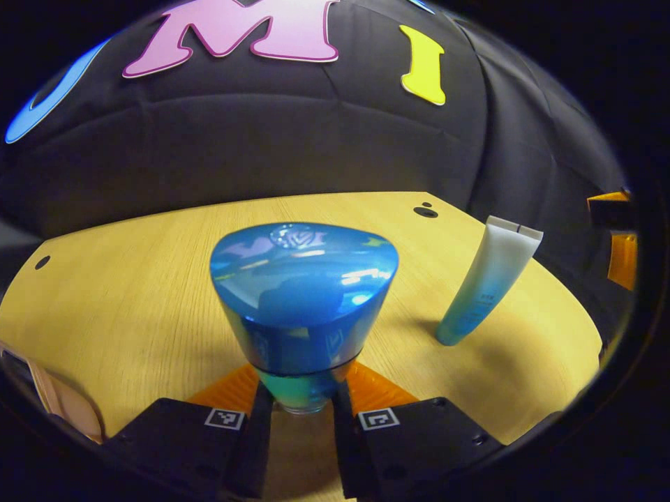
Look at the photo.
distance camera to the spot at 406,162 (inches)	19
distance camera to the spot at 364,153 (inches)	17
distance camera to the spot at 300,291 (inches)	2
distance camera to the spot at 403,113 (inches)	15
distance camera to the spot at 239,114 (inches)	11
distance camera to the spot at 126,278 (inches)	8
